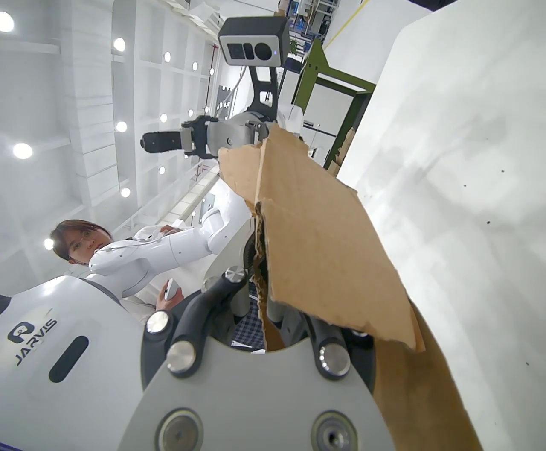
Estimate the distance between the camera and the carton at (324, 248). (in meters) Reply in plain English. The camera is 0.08m from the carton at (324, 248).
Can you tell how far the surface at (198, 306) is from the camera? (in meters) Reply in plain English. The surface at (198, 306) sits about 0.07m away.
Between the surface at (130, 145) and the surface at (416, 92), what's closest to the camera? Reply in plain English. The surface at (416, 92), I think.
